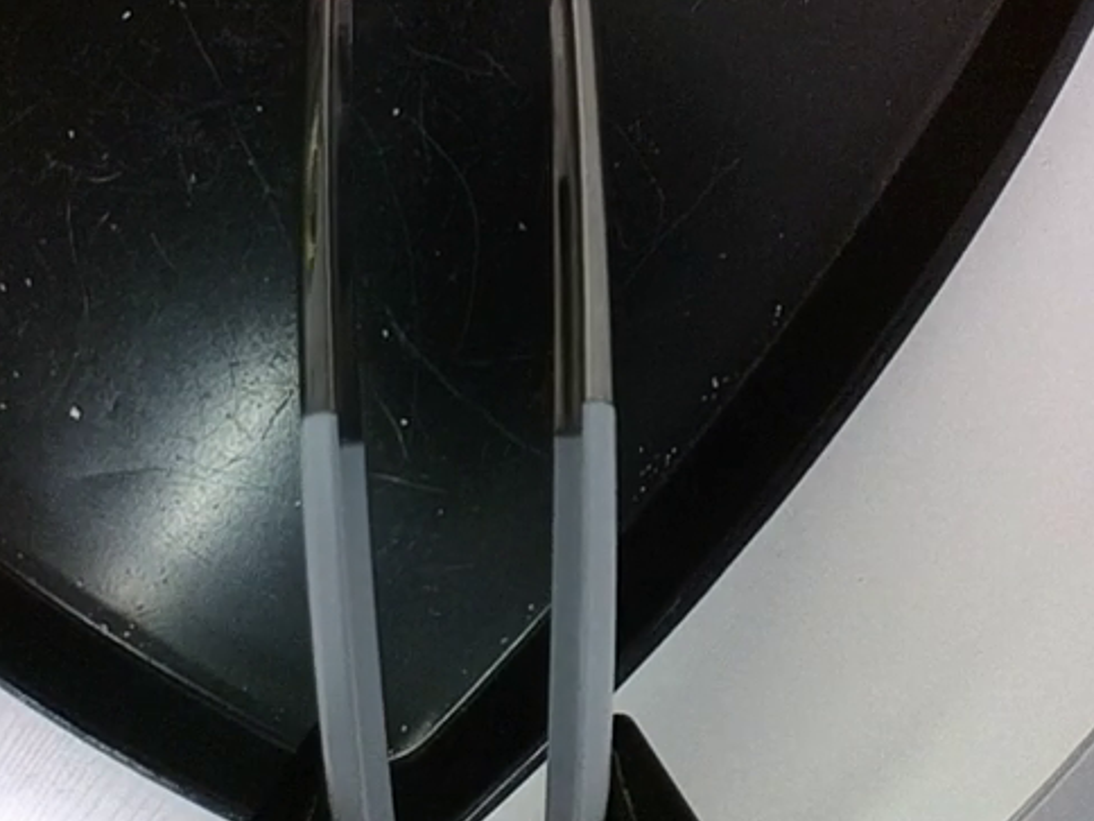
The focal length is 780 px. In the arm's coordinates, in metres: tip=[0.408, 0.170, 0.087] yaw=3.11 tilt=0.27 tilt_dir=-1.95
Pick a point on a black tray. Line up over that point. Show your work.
Black tray: at (39, 105)
Where the gripper would land: (438, 509)
Error right in the picture ≈ -0.088 m
Error up in the picture ≈ 0.097 m
Picture right, in the arm's axes = (cos(yaw), sin(yaw)) = (cos(3.11), sin(3.11)) = (-1.000, 0.032)
Picture up, in the arm's axes = (-sin(yaw), cos(yaw)) = (-0.032, -1.000)
Move = error right × picture right + error up × picture up = -0.088 × (-1.000, 0.032) + 0.097 × (-0.032, -1.000) = (0.085, -0.100) m
Target = tip + move = (0.408, 0.170) + (0.085, -0.100) = (0.493, 0.070) m
Distance to move = √(0.085² + (-0.100)²) = 0.131 m
Lined up to begin with (within 0.02 m)? 0.131 ≥ 0.02, so no
